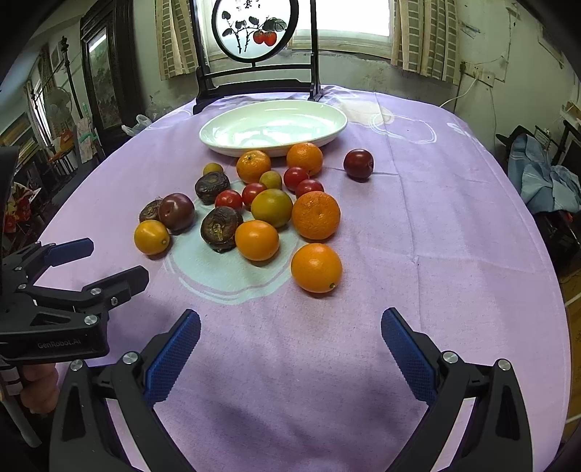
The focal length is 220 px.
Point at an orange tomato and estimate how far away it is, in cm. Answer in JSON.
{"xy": [257, 238], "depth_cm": 18.0}
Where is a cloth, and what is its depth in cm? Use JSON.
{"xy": [291, 379], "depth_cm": 13.3}
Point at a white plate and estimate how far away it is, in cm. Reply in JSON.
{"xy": [269, 126], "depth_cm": 38.0}
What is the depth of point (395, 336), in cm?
9.3
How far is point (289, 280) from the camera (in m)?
0.183
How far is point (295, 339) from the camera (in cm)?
15.2
